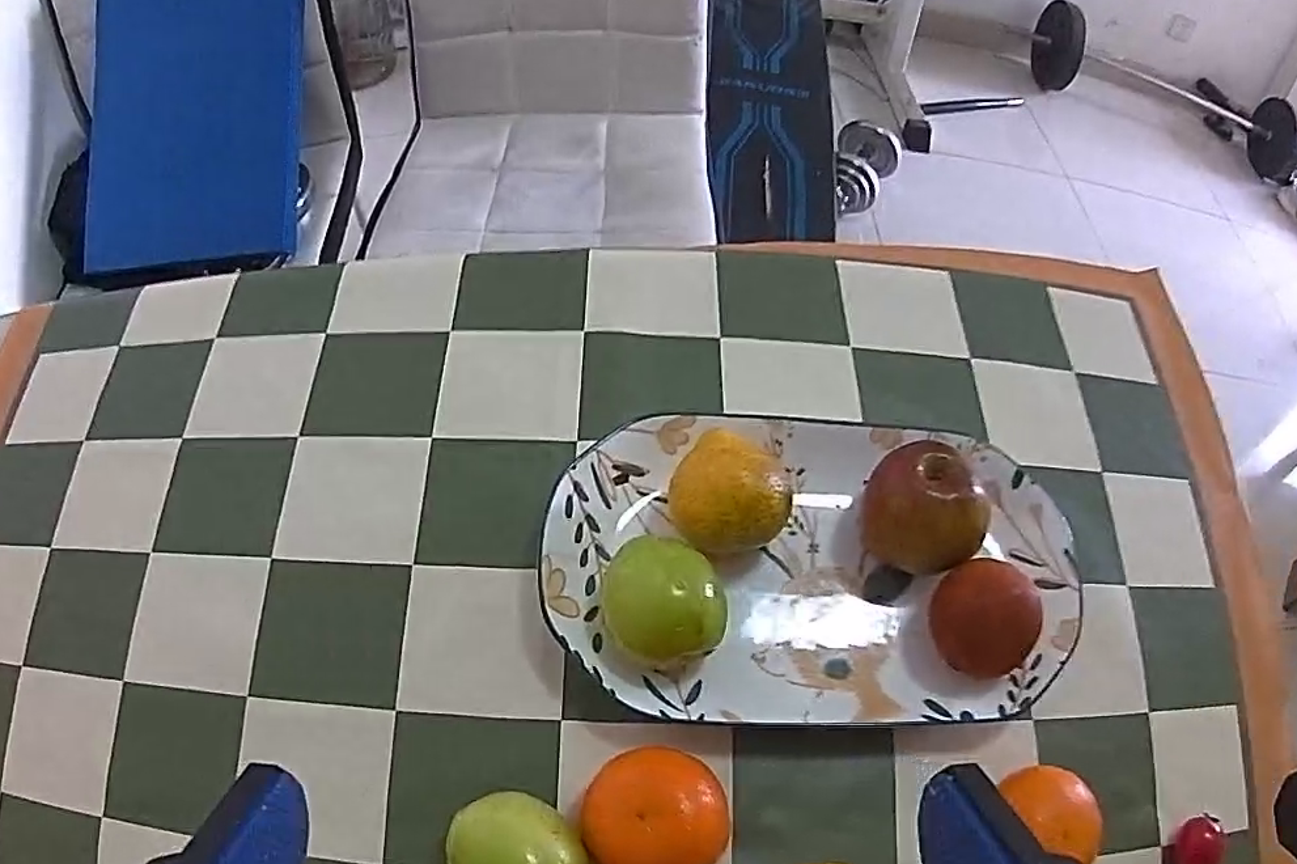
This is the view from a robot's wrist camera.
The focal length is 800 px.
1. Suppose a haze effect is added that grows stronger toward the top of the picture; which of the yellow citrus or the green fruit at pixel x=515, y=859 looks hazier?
the yellow citrus
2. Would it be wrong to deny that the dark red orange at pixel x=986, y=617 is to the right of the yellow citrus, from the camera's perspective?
yes
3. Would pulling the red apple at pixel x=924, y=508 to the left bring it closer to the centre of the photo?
yes
